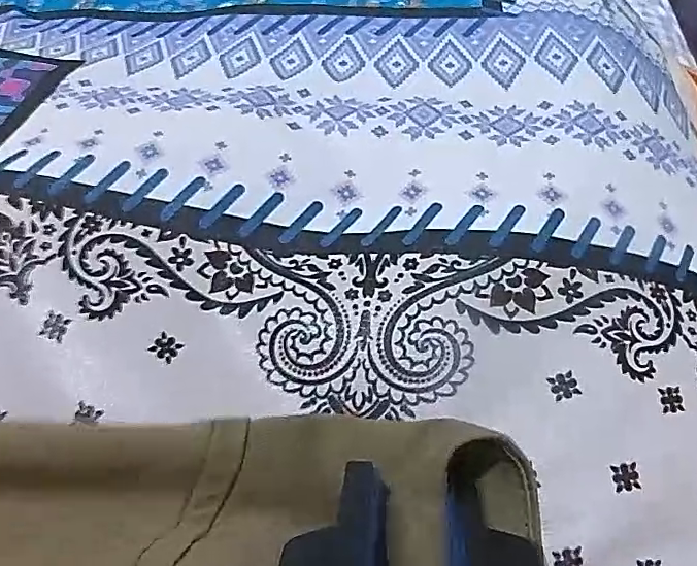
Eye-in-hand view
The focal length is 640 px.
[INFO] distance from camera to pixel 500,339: 13.7 cm
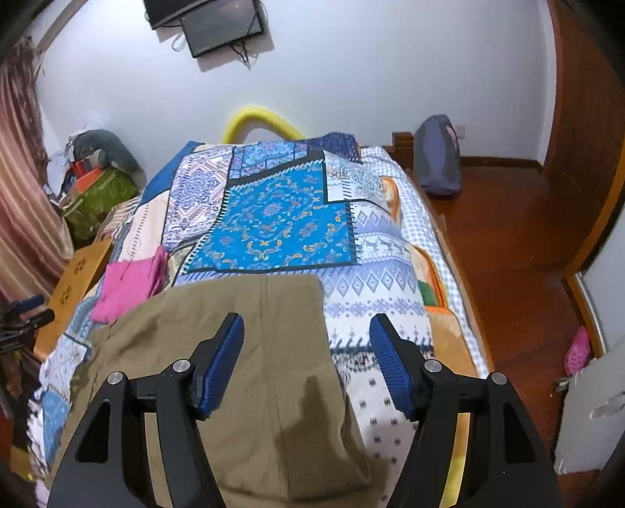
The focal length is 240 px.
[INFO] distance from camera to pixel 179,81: 95.3 cm
